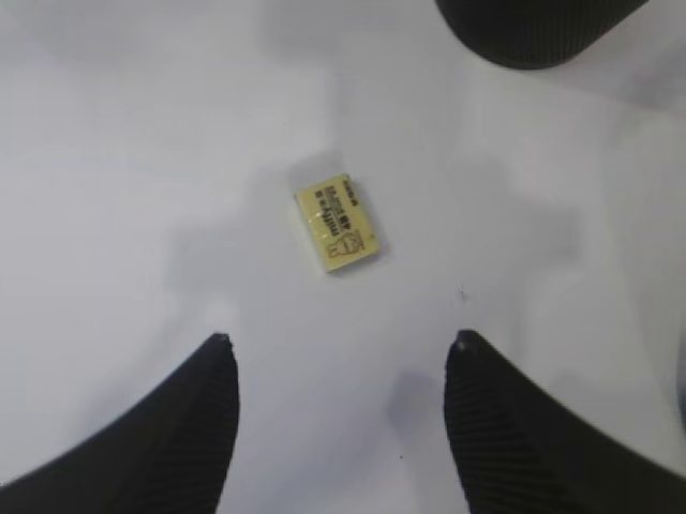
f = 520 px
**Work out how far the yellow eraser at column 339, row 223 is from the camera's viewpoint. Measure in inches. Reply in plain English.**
The distance between the lens and the yellow eraser at column 339, row 223 is 7.7 in.

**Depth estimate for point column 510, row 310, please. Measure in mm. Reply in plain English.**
Along the camera's viewing axis, point column 510, row 310 is 211 mm out.

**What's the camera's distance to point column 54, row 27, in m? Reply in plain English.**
Point column 54, row 27 is at a depth of 0.201 m.

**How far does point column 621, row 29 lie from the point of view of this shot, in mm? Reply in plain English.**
In this image, the depth of point column 621, row 29 is roughly 234 mm.

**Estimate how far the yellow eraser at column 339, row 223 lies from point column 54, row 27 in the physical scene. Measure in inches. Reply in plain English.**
The segment joining point column 54, row 27 and the yellow eraser at column 339, row 223 has a length of 5.2 in.

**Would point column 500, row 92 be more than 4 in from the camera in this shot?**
yes

